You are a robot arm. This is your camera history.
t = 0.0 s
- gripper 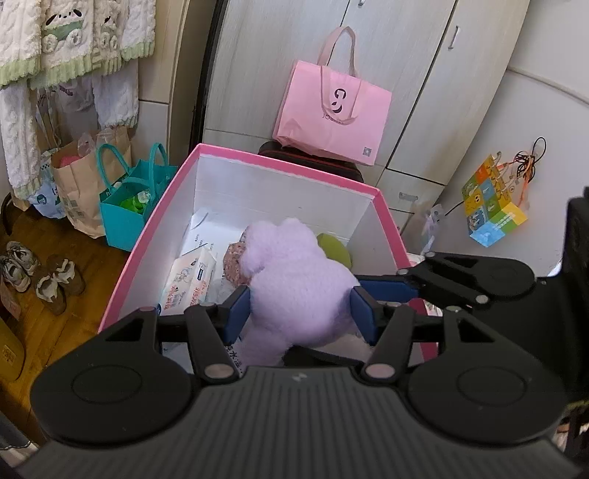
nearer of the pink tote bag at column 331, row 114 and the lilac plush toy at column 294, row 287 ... The lilac plush toy
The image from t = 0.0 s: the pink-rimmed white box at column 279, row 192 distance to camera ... 29.7 cm
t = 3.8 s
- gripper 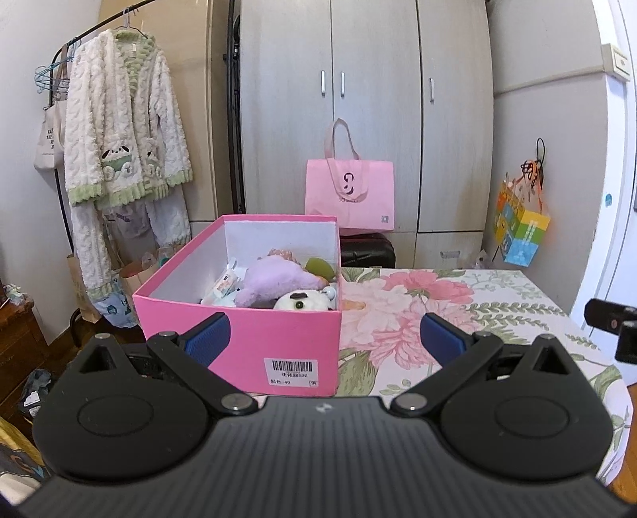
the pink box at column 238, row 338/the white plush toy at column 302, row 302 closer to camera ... The pink box
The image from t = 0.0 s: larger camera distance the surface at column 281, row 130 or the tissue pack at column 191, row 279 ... The surface at column 281, row 130
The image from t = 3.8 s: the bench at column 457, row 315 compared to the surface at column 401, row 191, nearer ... The bench at column 457, row 315
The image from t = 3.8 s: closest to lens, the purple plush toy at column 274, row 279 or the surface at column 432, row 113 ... The purple plush toy at column 274, row 279
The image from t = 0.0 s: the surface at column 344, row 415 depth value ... 4.3 cm
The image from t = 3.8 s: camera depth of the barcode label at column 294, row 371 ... 26.1 cm
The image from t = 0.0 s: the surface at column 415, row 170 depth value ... 105.0 cm
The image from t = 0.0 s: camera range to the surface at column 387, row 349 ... 6.8 cm
